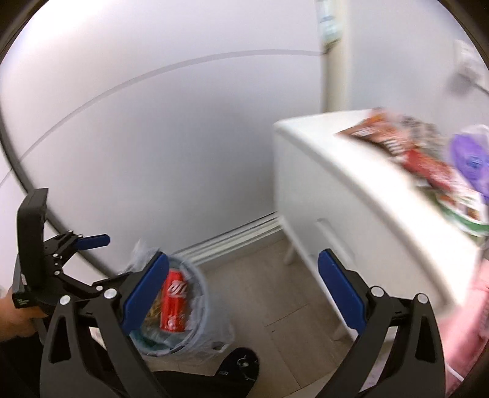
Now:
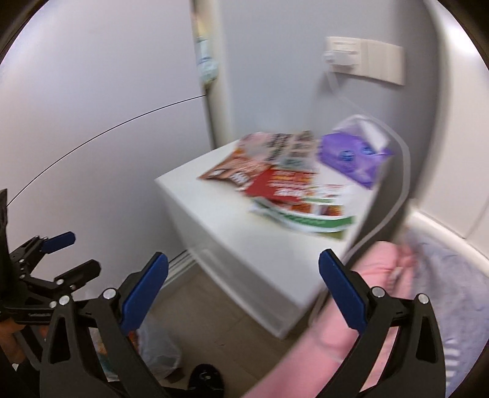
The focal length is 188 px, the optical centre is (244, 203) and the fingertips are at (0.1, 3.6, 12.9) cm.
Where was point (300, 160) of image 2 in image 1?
[437, 151]
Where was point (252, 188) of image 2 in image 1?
[409, 162]
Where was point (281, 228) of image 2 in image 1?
[442, 215]
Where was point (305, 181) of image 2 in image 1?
[448, 174]
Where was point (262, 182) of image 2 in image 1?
[414, 159]
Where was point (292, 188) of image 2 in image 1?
[442, 177]
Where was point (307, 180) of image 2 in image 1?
[448, 173]
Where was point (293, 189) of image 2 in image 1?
[444, 178]
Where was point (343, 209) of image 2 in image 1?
[480, 215]
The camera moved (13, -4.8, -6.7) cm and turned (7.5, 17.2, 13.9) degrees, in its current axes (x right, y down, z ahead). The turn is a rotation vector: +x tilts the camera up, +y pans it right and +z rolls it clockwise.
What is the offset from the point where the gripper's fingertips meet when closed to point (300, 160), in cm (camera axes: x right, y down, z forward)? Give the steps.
In image 1: (437, 151)
Lens distortion: too large to triangulate
Estimated depth ≈ 33.8 cm
Right of the camera ≈ 10.7 cm
Down from the camera ≈ -8.0 cm
Offset = (right, down, depth) - fingertips = (10.7, -8.0, 33.8) - (0.1, 3.6, 12.9) = (10.6, -11.6, 20.9) cm
Between the fingers? no
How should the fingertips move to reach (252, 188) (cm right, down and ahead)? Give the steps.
In image 1: (409, 162)
Lens distortion: too large to triangulate
Estimated depth ≈ 30.6 cm
Right of the camera = (x - centre x) × depth / focal length = (252 - 244) × 30.6 / 188 = 1.3 cm
Down from the camera = (y - centre y) × depth / focal length = (188 - 203) × 30.6 / 188 = -2.4 cm
Offset = (right, down, depth) - fingertips = (1.3, -2.4, 30.6) - (0.1, 3.6, 12.9) = (1.2, -6.0, 17.7) cm
Between the fingers? no
